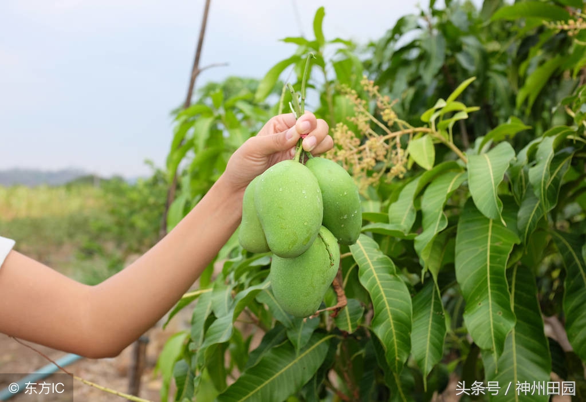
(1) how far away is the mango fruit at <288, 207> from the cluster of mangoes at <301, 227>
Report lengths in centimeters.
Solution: 2 cm
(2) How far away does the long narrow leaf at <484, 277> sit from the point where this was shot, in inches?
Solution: 38 in
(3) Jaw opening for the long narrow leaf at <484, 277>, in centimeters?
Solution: 7 cm
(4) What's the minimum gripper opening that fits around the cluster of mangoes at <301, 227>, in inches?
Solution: 5 in
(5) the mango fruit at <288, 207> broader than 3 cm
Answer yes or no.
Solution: Yes
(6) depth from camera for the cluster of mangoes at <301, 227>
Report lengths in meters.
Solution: 0.67 m
